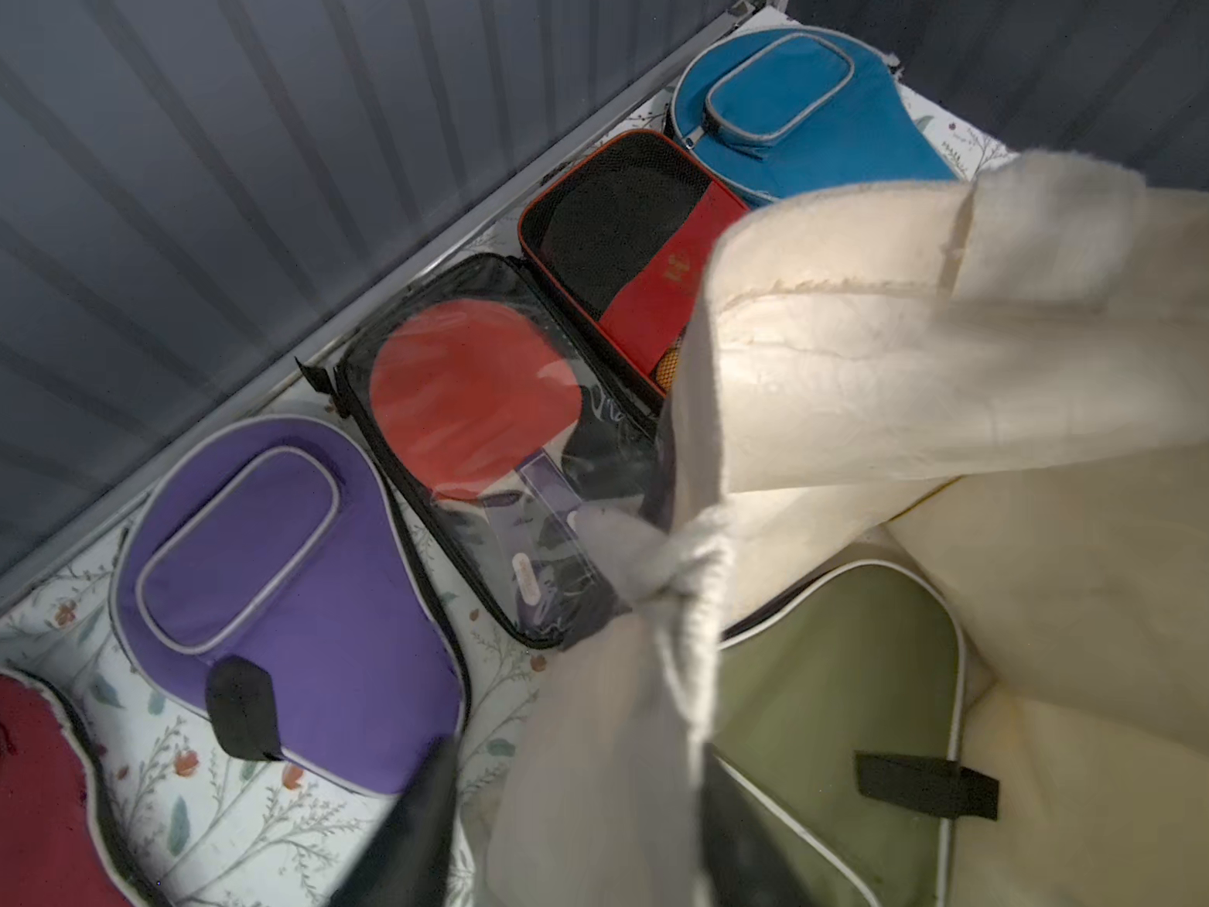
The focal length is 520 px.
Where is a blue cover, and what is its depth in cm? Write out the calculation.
Pixel: (788, 111)
Edges: (674, 130), (899, 98)
Span in the image = √((899 − 674)² + (130 − 98)²) = 227 px
Actual span ≈ 19.4 cm
Distance = focal length × actual span / span in the image = 520 × 19.4 / 227 = 44.4 cm
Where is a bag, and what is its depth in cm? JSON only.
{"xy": [278, 614], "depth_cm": 36.2}
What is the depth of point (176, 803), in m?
0.343
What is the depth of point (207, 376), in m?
0.425
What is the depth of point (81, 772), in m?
0.315
